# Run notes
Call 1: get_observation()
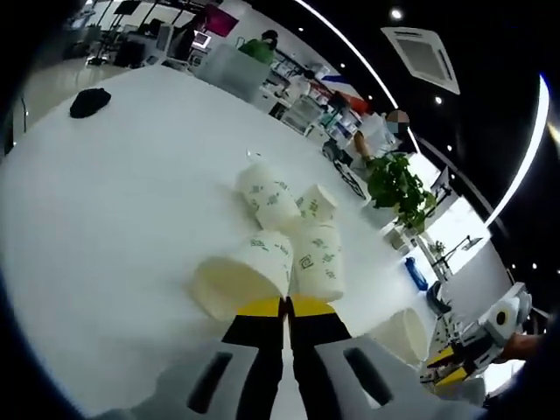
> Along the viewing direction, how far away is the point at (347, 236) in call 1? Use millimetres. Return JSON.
{"value_mm": 438}
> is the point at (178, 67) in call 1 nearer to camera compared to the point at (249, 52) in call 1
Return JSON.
{"value": true}
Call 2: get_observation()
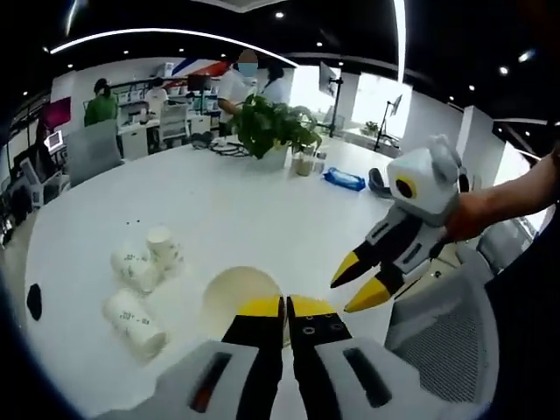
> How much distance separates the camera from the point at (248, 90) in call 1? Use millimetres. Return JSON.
{"value_mm": 1116}
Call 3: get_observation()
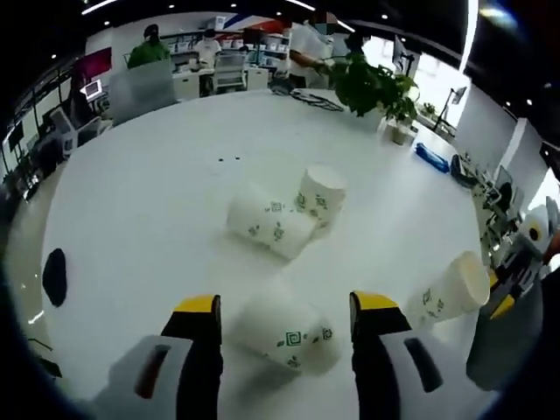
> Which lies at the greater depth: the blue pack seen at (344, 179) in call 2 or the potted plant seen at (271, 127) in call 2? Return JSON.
{"value": "blue pack"}
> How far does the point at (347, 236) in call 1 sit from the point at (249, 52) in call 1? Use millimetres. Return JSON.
{"value_mm": 2009}
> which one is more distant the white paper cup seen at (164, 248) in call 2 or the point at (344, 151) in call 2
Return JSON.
{"value": "point at (344, 151) in call 2"}
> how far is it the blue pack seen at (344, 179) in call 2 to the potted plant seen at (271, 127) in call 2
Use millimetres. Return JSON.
{"value_mm": 351}
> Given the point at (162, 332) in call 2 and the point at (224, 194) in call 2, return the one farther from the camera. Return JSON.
{"value": "point at (224, 194) in call 2"}
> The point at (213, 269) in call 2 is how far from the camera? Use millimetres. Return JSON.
{"value_mm": 317}
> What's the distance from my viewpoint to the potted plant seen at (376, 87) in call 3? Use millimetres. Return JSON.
{"value_mm": 452}
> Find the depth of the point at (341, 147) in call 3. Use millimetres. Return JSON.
{"value_mm": 467}
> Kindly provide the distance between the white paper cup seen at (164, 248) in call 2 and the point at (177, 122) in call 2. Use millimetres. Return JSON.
{"value_mm": 2822}
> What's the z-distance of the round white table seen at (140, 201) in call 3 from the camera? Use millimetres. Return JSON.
{"value_mm": 246}
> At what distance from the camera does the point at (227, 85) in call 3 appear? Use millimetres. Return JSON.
{"value_mm": 2147}
